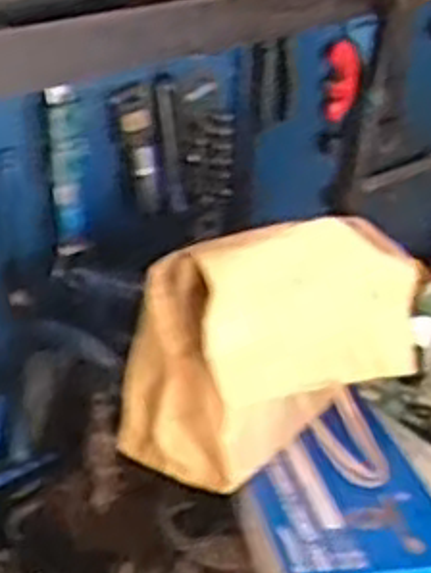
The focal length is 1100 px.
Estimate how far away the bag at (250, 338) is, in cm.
103.4
